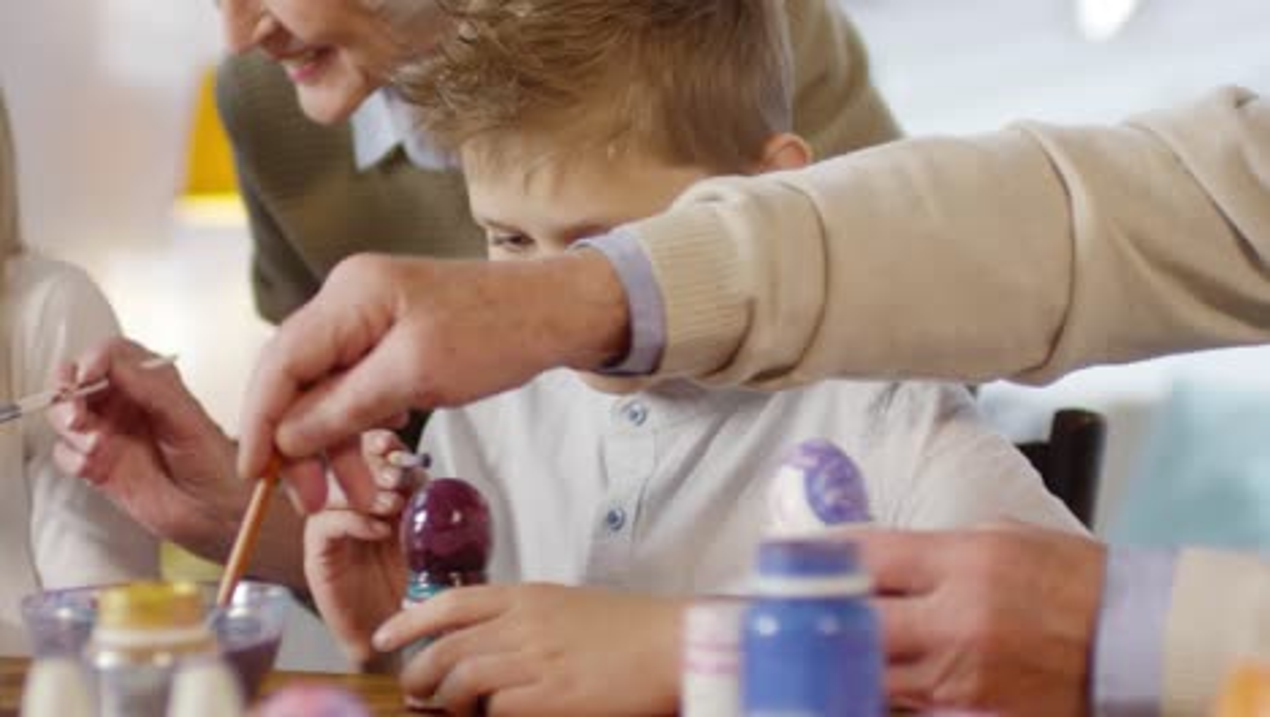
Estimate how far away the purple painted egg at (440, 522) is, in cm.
155.2
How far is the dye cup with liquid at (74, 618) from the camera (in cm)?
144.7
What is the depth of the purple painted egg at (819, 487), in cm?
143.1
